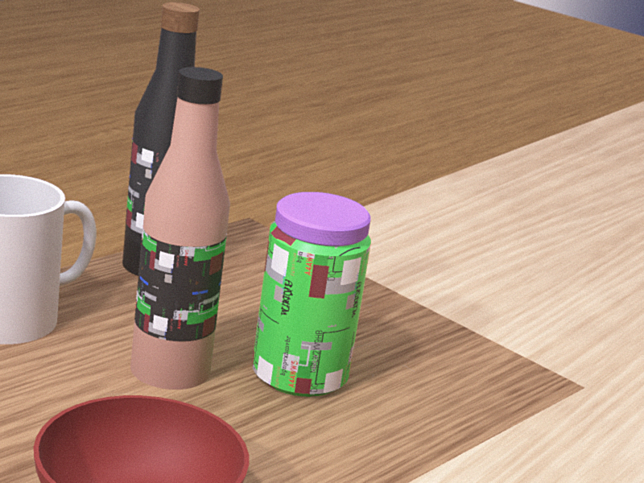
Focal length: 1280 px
Tell me the distance from the camera to the bottle at column 183, row 245.
Answer: 88.7 centimeters
Of the jar at column 311, row 293 and the surface at column 542, row 88, which one is farther from the camera?
Answer: the surface at column 542, row 88
What's the z-distance of the surface at column 192, row 142 from the camera?
Answer: 87.3 centimeters
